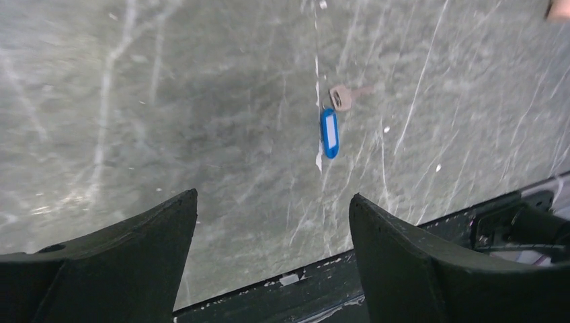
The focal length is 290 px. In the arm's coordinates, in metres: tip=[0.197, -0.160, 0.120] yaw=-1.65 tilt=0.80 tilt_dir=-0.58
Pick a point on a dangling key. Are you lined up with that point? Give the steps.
Dangling key: pixel (341, 93)
Going straight down, the gripper lands at: (220, 158)
Error right in the picture ≈ 0.118 m
Error up in the picture ≈ 0.055 m
Picture right, in the arm's axes = (cos(yaw), sin(yaw)) = (cos(-1.65), sin(-1.65)) = (-0.079, -0.997)
Picture up, in the arm's axes = (-sin(yaw), cos(yaw)) = (0.997, -0.079)
Move = error right × picture right + error up × picture up = 0.118 × (-0.079, -0.997) + 0.055 × (0.997, -0.079) = (0.046, -0.122) m
Goal = tip + move = (0.197, -0.160) + (0.046, -0.122) = (0.243, -0.282) m
Distance to move = √(0.046² + (-0.122)²) = 0.130 m
Lined up (within 0.02 m)? 0.130 ≥ 0.02, so no
